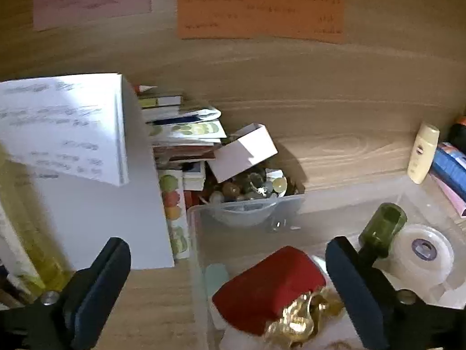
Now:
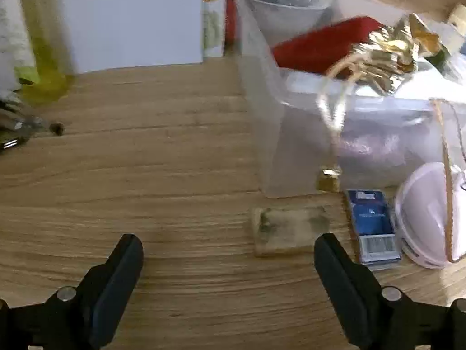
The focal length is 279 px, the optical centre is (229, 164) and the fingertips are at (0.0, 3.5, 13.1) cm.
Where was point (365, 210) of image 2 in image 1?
out of view
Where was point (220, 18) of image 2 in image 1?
[185, 231]
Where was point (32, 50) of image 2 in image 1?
[35, 267]
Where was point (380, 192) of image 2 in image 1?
out of view
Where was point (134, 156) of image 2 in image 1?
out of view
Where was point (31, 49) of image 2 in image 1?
[34, 266]
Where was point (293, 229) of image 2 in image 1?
out of view
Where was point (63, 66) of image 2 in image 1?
[61, 264]
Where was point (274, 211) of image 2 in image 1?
out of view
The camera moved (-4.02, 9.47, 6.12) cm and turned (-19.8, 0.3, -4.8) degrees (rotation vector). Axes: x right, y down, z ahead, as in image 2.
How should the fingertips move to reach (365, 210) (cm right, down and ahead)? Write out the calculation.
Match in image 1: out of view, so can't triangulate
Depth ≈ 14.5 cm
Right of the camera ≈ 7.8 cm
Down from the camera ≈ 2.6 cm
From the fingertips = (right, down, depth) − fingertips = (7.8, 2.6, 14.5) − (0.0, 3.5, 13.1) = (7.8, -0.9, 1.4) cm
If I closed now, would that point be between the fingertips? no
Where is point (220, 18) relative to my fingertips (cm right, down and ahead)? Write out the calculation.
Match in image 1: (185, 231)
Lens distortion: too large to triangulate
Depth ≈ 22.2 cm
Right of the camera ≈ -0.7 cm
Down from the camera ≈ -12.8 cm
From the fingertips = (right, down, depth) − fingertips = (-0.7, -12.8, 22.2) − (0.0, 3.5, 13.1) = (-0.7, -16.3, 9.1) cm
If I closed now, would that point be between the fingertips? no
